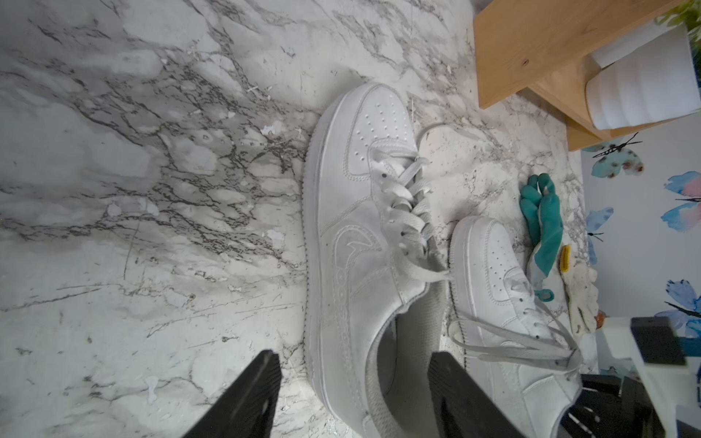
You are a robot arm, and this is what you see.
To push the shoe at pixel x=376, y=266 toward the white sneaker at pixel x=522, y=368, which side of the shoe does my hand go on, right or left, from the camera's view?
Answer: left
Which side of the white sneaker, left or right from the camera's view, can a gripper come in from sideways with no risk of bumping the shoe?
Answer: right
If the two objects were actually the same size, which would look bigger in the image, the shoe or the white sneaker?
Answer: the shoe
